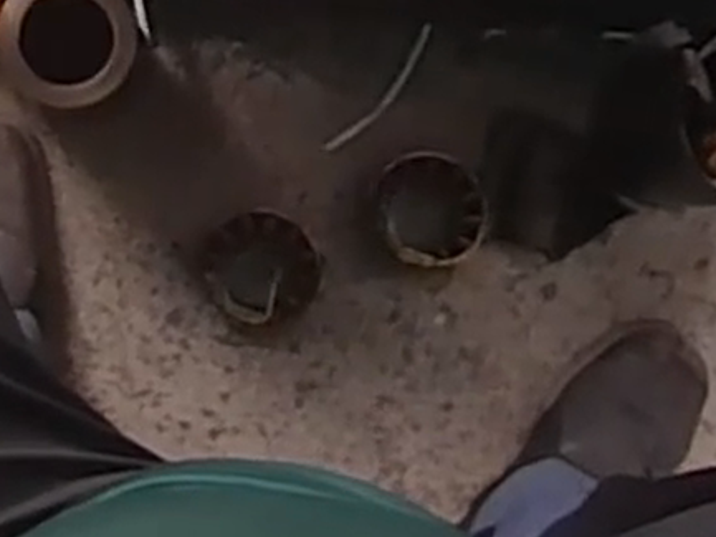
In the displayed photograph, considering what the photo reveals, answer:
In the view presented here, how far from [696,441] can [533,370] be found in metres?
0.14

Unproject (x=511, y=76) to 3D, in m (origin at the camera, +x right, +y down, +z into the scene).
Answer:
(0.116, -0.145, 0.945)

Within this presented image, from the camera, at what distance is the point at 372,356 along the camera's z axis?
0.94m

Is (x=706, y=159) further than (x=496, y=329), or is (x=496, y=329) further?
(x=496, y=329)

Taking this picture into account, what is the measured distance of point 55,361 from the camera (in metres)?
0.89

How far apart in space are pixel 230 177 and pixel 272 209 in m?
0.04

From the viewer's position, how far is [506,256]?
954 millimetres

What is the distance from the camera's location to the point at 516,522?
85.4cm

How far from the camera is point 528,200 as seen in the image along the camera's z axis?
932 mm

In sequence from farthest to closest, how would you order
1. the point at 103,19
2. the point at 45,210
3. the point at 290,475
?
1. the point at 45,210
2. the point at 103,19
3. the point at 290,475

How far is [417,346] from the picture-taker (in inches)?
37.26

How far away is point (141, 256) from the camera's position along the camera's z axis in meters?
0.92

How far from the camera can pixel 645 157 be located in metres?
0.97

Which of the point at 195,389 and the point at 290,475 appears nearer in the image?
the point at 290,475

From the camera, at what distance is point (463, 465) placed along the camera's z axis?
953mm

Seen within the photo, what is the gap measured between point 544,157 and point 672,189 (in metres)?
0.10

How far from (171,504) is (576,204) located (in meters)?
0.52

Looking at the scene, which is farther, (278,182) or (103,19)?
(278,182)

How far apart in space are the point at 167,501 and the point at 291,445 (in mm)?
430

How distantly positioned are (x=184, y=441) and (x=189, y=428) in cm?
1.1

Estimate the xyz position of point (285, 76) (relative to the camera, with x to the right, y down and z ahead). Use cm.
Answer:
(-5.6, -14.6, 93.8)

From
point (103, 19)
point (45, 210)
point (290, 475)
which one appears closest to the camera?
point (290, 475)

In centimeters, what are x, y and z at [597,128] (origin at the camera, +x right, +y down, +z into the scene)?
(18.3, -10.8, 96.4)
